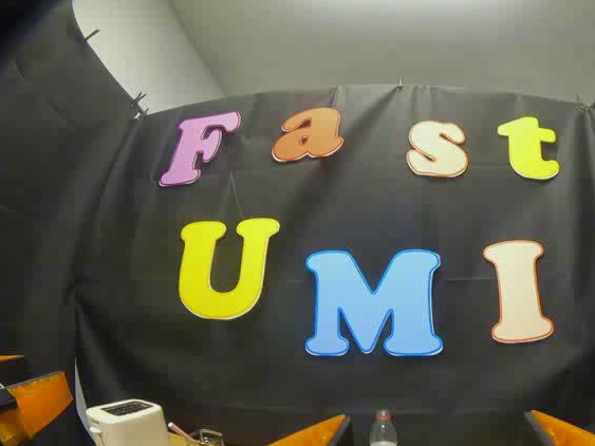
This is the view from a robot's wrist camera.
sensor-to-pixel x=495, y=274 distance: 29.1 in.
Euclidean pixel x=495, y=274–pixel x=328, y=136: 28.1 in.
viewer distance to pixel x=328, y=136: 43.3 in.
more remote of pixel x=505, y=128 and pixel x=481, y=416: Pixel x=505, y=128.
